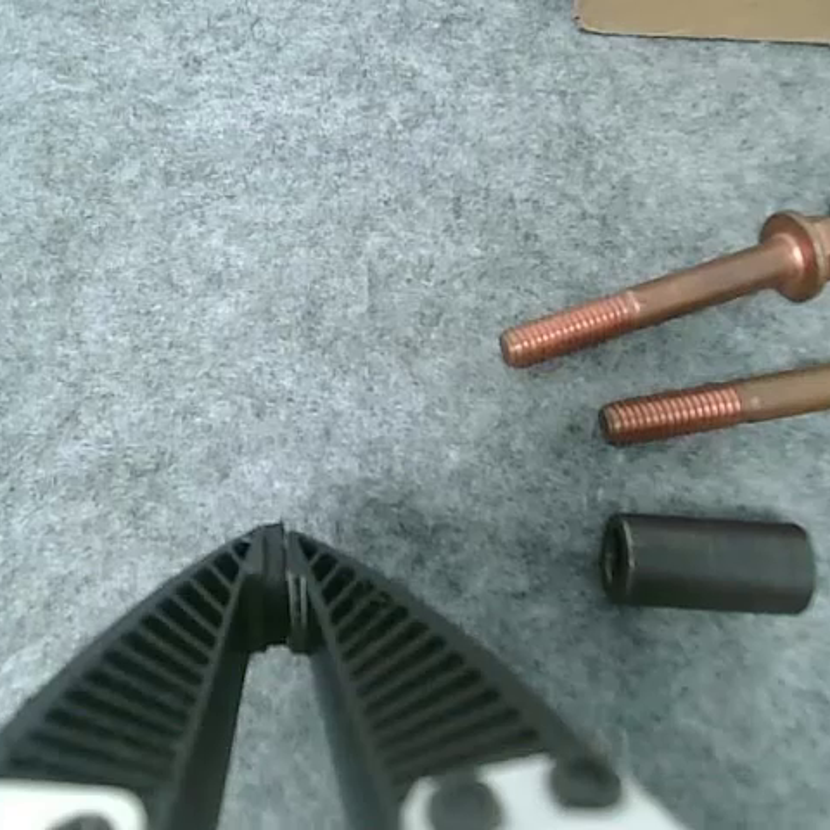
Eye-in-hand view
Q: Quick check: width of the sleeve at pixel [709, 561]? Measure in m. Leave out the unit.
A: 0.017
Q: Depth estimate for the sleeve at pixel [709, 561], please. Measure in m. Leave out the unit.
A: 0.144
